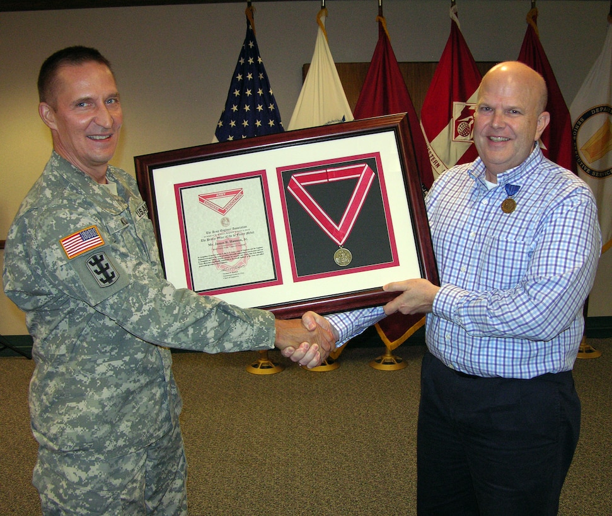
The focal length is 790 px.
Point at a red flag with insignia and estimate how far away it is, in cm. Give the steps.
Pixel: (381, 104)
Edges: (381, 14), (403, 341)
Size in the image = sqrt((403 - 381)**2 + (341 - 14)**2) = 328 px
True size ~ 145.8 cm
Depth = focal length * true size / size in the image = 790 * 145.8 / 328 = 351.2 cm
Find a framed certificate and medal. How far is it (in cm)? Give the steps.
Pixel: (293, 218)
Edges: (152, 218), (424, 215)
Size in the image = sqrt((424 - 152)**2 + (218 - 215)**2) = 272 px
True size ~ 62.1 cm
Depth = focal length * true size / size in the image = 790 * 62.1 / 272 = 180.4 cm
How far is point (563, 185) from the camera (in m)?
1.717
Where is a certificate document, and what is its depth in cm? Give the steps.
Pixel: (226, 233)
Edges: (217, 179), (234, 290)
Size in the image = sqrt((234 - 217)**2 + (290 - 179)**2) = 112 px
True size ~ 25.5 cm
Depth = focal length * true size / size in the image = 790 * 25.5 / 112 = 179.9 cm
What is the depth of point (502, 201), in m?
1.808
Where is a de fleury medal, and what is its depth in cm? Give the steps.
Pixel: (321, 213)
Edges: (328, 169), (345, 266)
Size in the image = sqrt((345 - 328)**2 + (266 - 169)**2) = 98 px
True size ~ 22.5 cm
Depth = focal length * true size / size in the image = 790 * 22.5 / 98 = 181.4 cm
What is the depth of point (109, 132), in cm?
172.9
